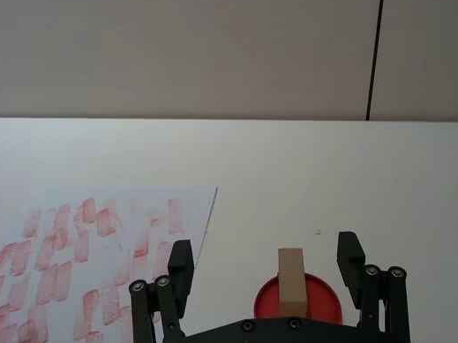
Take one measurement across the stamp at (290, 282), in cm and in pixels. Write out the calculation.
Actual span ~ 1.9 cm
Edges: (278, 283), (305, 282)
Span in pixels = sqrt((305 - 278)**2 + (283 - 282)**2) = 27 px
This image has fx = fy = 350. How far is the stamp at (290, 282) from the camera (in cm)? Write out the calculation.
Distance = focal length * actual span / span in pixels = 350 * 1.9 / 27 = 24.6 cm
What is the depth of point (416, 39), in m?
0.396
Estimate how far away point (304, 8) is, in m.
0.393
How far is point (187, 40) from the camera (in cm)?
43.5
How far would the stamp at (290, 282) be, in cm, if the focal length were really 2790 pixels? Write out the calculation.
Distance = focal length * actual span / span in pixels = 2790 * 1.9 / 27 = 196.3 cm
